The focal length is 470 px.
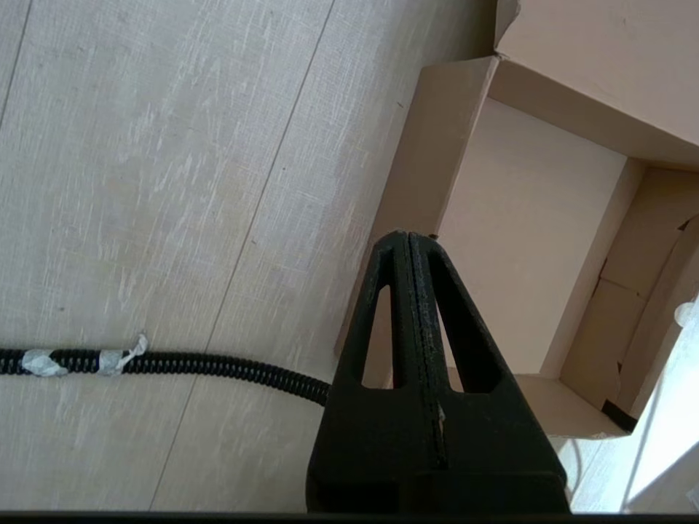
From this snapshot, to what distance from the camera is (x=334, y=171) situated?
18.01 inches

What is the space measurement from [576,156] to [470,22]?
19.1 cm

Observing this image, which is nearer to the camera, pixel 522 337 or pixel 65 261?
pixel 65 261

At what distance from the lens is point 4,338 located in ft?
1.356

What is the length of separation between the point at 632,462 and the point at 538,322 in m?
0.376

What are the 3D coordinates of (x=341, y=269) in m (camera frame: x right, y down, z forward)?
(-0.007, 0.008, 0.487)

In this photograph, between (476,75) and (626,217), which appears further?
(626,217)

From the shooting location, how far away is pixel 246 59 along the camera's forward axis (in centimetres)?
40.9

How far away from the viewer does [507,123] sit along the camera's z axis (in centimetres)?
48.2

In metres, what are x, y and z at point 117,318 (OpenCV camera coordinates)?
(-0.210, 0.051, 0.436)

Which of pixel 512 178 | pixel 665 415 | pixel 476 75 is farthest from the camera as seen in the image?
pixel 665 415

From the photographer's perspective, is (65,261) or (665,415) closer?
(65,261)

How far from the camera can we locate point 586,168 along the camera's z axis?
1.743 feet

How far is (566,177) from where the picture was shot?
20.72 inches

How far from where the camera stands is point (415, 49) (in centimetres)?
44.5

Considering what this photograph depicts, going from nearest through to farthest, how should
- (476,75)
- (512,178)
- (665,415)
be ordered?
(476,75) < (512,178) < (665,415)

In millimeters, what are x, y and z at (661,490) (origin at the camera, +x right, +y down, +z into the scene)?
(546, 401, 797)

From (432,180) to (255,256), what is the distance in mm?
182

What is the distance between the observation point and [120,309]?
17.12 inches

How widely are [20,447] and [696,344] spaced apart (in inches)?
34.63

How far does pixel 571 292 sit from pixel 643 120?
0.242 m

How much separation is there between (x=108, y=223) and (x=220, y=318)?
13.1 cm

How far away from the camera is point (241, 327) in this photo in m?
0.473
